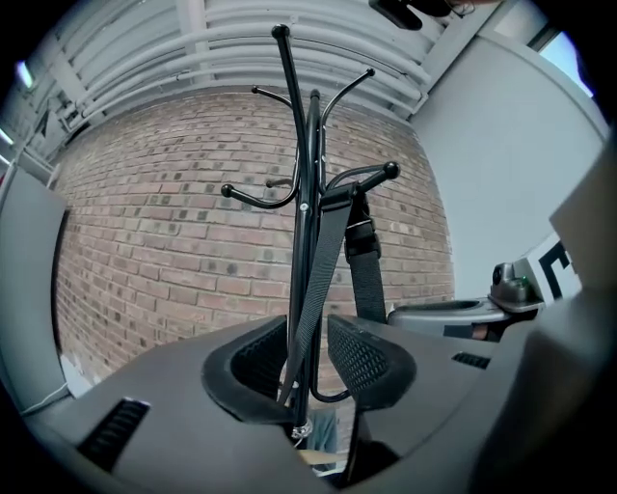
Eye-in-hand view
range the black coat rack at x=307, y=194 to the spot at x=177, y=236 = 534 mm
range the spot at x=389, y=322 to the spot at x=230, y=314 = 474 mm
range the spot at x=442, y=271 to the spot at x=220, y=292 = 1048 mm
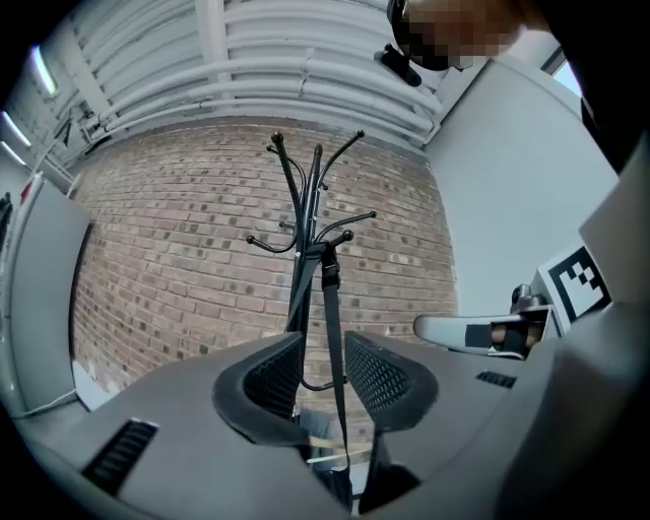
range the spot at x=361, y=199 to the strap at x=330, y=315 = 713 mm
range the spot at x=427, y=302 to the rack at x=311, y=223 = 747 mm
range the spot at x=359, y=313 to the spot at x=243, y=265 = 540 mm
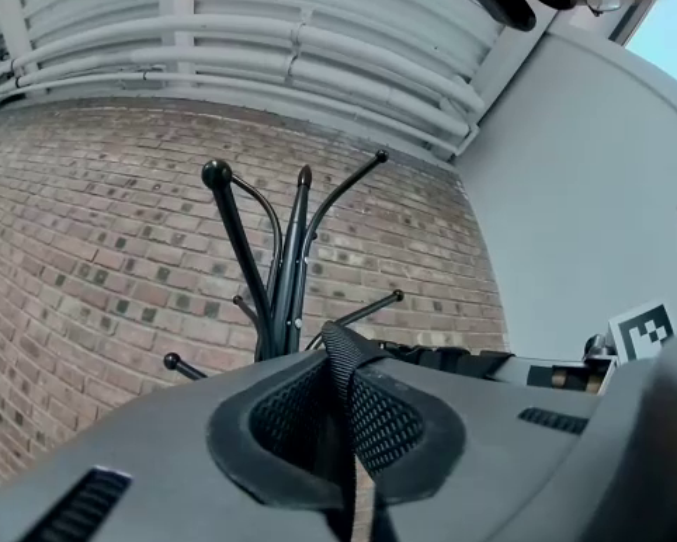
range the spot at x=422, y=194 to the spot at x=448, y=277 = 453 mm
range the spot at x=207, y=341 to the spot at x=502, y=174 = 1492 mm
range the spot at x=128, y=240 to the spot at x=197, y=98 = 958 mm
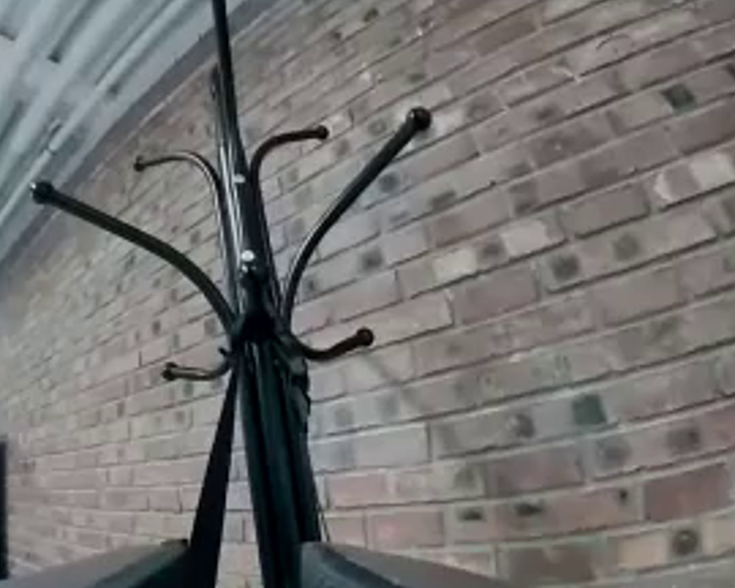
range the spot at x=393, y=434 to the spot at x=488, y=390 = 147 mm
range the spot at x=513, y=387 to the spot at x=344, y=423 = 251 mm
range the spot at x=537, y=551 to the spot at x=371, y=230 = 522 mm
